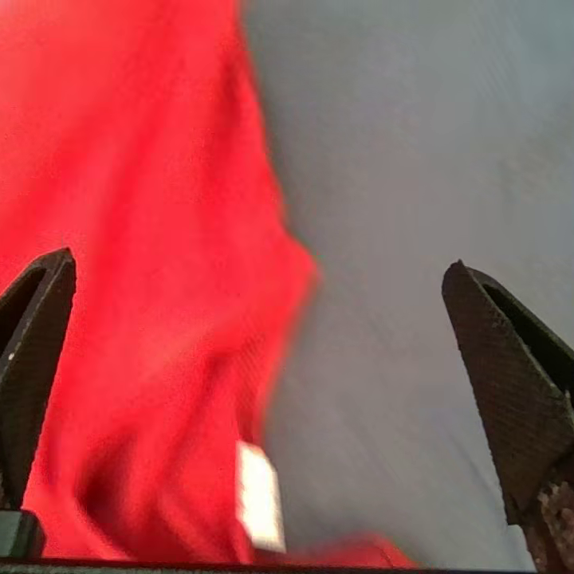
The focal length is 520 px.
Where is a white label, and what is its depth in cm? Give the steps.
Location: (258, 495)
Edges: (238, 499), (280, 495)
Apparent size = sqrt((280 - 238)^2 + (499 - 495)^2) = 42 px
Actual size ≈ 2.0 cm
Distance = focal length * actual size / apparent size = 520 * 2.0 / 42 = 24.8 cm
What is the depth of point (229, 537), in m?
0.230
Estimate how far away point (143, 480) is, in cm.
23.0
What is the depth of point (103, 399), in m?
0.235
